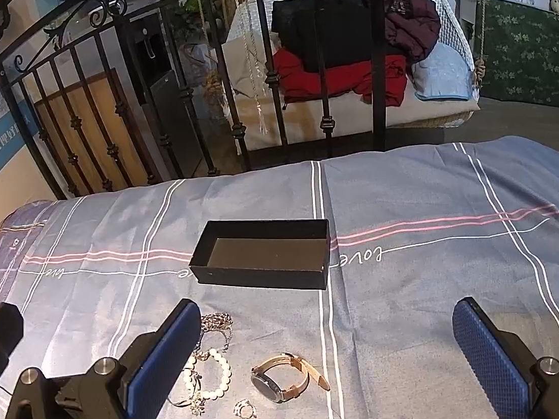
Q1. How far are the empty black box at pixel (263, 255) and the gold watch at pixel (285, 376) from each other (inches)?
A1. 8 inches

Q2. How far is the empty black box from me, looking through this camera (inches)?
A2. 18 inches

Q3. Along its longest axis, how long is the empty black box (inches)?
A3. 8 inches

